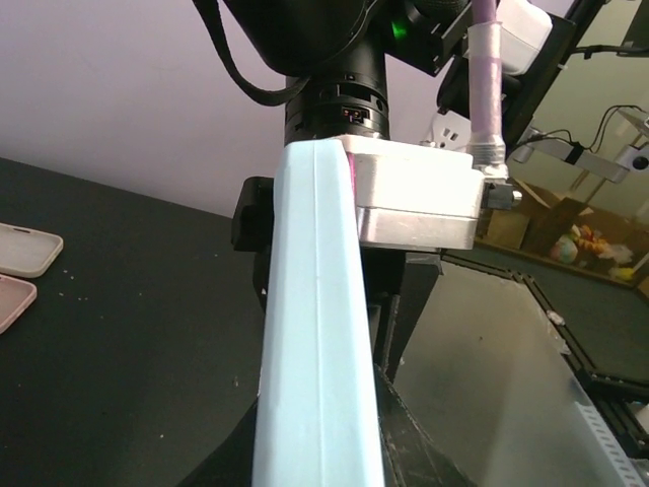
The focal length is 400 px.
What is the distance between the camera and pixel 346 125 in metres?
0.191

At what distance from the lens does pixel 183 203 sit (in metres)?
0.772

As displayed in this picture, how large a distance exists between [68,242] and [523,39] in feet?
1.921

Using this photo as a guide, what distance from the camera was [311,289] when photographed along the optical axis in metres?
0.069

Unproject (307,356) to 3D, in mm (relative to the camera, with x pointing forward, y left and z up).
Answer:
(62, 3, -17)

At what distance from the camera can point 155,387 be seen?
0.419m

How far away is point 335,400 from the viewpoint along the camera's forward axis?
57 mm

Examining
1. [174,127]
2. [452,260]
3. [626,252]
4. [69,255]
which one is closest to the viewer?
[69,255]

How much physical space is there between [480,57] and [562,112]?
2483 mm

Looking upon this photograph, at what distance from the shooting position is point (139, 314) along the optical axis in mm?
486

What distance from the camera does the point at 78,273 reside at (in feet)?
1.646

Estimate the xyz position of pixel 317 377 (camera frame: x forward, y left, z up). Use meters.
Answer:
(0.059, 0.001, -0.020)

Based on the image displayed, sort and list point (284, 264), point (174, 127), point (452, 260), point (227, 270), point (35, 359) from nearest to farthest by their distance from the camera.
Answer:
point (284, 264)
point (35, 359)
point (227, 270)
point (174, 127)
point (452, 260)

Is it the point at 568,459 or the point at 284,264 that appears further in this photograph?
the point at 568,459

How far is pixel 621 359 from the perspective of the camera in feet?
7.627

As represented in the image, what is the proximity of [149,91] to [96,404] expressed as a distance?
0.495m

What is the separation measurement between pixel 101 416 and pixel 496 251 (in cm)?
311.5

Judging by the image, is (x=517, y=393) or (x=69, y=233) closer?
(x=69, y=233)

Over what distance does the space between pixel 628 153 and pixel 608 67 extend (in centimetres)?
180.4

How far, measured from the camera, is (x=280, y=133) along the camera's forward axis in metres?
0.707

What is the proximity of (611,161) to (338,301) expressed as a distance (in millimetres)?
834

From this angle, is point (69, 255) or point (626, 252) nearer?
point (69, 255)

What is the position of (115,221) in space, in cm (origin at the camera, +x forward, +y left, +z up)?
(60.3, 32.1, 3.7)
